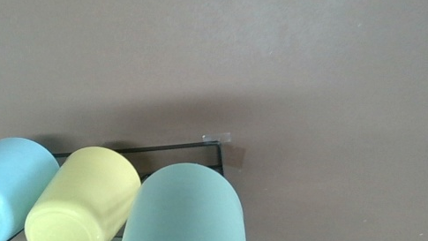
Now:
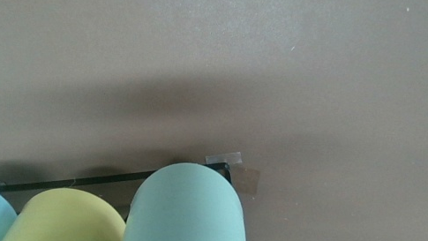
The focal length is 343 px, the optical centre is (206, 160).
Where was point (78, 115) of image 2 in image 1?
[105, 99]
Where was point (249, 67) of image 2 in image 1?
[237, 66]
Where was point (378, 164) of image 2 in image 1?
[340, 146]
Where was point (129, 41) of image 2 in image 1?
[146, 44]
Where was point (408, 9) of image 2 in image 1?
[360, 24]
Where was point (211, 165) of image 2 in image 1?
[206, 142]
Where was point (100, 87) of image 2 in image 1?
[123, 79]
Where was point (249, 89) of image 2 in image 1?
[237, 83]
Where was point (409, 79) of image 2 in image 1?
[363, 79]
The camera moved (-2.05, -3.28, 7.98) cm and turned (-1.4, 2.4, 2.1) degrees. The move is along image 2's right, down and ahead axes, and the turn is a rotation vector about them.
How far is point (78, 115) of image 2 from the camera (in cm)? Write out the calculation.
Same point in image 1: (105, 99)
Lens distortion: small
With the camera's turn undone = (105, 99) rotated by (1.4, -2.4, -2.1) degrees = (86, 94)
Disparity in y = 94 - 115 = -21 px
Pixels from centre = 94 - 160 = -66 px
Depth = (focal length * move down - pixels from centre * move ahead) / disparity = (343 * (-3.28) - (-66) * 7.98) / (-21) = (-1125.04 - (-526.68)) / (-21) = -598.36 / (-21) = 28.5 cm
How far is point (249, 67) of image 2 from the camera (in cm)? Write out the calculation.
Same point in image 1: (237, 66)
Lens distortion: small
With the camera's turn undone = (237, 66) rotated by (1.4, -2.4, -2.1) degrees = (219, 56)
Disparity in x = 219 - 249 = -30 px
Pixels from centre = 219 - 206 = 13 px
Depth = (focal length * move right - pixels from centre * move ahead) / disparity = (343 * (-2.05) - 13 * 7.98) / (-30) = (-703.15 - 103.74) / (-30) = -806.89 / (-30) = 26.9 cm
